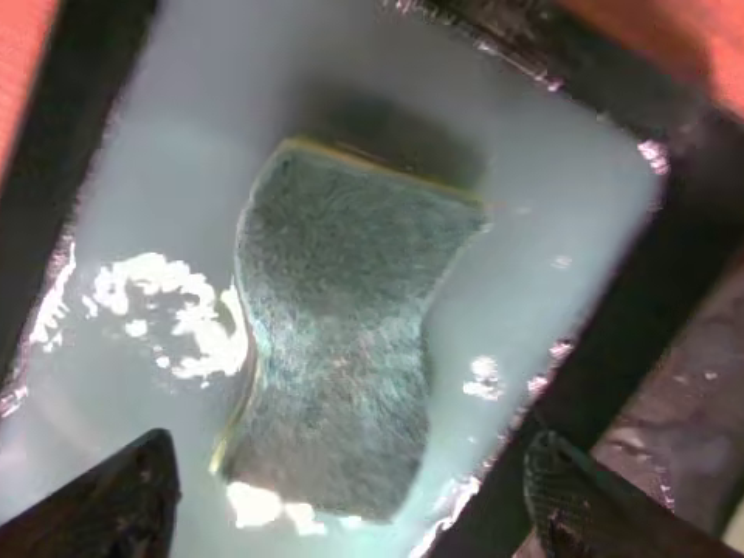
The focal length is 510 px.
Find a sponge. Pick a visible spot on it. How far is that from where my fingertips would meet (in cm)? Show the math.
Where the fingertips would meet: pixel (346, 457), depth ≈ 9.5 cm
Sponge: pixel (354, 231), depth ≈ 14.5 cm
Forward = object depth - fingertip depth = 14.5 - 9.5 = 5.0 cm
Right of the fingertips ≈ 0.2 cm
Down from the fingertips ≈ -4.7 cm
Distance = √(forward² + right² + down²) = √(5.0² + 0.2² + (-4.7)²) = 6.9 cm
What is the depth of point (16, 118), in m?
0.160
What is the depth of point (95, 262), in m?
0.168
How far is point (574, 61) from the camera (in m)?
0.149
